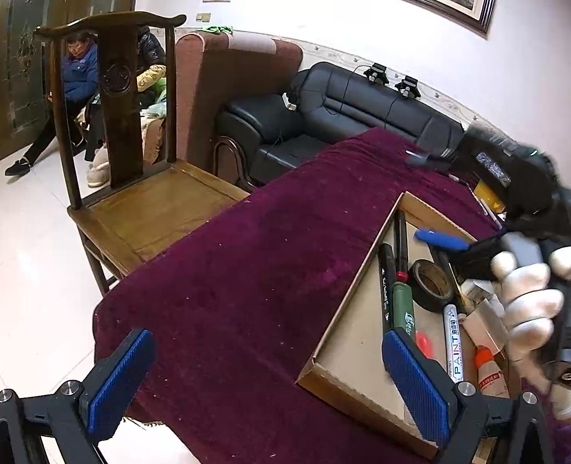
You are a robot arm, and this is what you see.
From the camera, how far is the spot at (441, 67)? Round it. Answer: 4 ft
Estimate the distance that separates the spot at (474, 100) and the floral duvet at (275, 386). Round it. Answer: This image doesn't seem to have a floral duvet in it.
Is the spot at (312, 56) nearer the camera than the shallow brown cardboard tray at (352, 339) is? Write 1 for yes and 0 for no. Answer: 0
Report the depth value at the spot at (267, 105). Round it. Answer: 4 ft
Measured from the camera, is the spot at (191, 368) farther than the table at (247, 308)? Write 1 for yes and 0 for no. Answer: 0
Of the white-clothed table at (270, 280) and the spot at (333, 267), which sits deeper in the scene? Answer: I can't spot any white-clothed table.
